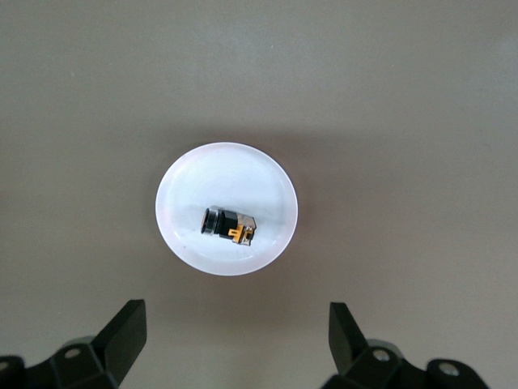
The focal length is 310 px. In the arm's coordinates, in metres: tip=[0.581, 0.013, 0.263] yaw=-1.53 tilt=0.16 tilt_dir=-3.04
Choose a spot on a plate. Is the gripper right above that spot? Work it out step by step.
Plate: pixel (235, 177)
Going straight down, the gripper lands at: (248, 186)
Offset right in the picture ≈ -0.018 m
Offset up in the picture ≈ 0.012 m
Picture right, in the arm's axes = (cos(yaw), sin(yaw)) = (cos(-1.53), sin(-1.53)) = (0.041, -0.999)
Picture up, in the arm's axes = (-sin(yaw), cos(yaw)) = (0.999, 0.041)
Move = offset right × picture right + offset up × picture up = -0.018 × (0.041, -0.999) + 0.012 × (0.999, 0.041) = (0.011, 0.018) m
New position = tip + move = (0.581, 0.013) + (0.011, 0.018) = (0.592, 0.031) m
Length of the move = √(0.011² + 0.018²) = 0.021 m
Lined up (within 0.02 m)? 0.021 ≥ 0.02, so no
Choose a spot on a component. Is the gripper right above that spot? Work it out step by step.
Component: pixel (235, 226)
Going straight down, the gripper lands at: (248, 186)
Offset right in the picture ≈ -0.018 m
Offset up in the picture ≈ -0.043 m
Picture right, in the arm's axes = (cos(yaw), sin(yaw)) = (cos(-1.53), sin(-1.53)) = (0.041, -0.999)
Picture up, in the arm's axes = (-sin(yaw), cos(yaw)) = (0.999, 0.041)
Move = offset right × picture right + offset up × picture up = -0.018 × (0.041, -0.999) + (-0.043) × (0.999, 0.041) = (-0.044, 0.016) m
New position = tip + move = (0.581, 0.013) + (-0.044, 0.016) = (0.537, 0.029) m
Length of the move = √((-0.044)² + 0.016²) = 0.047 m
Lined up (within 0.02 m)? 0.047 ≥ 0.02, so no
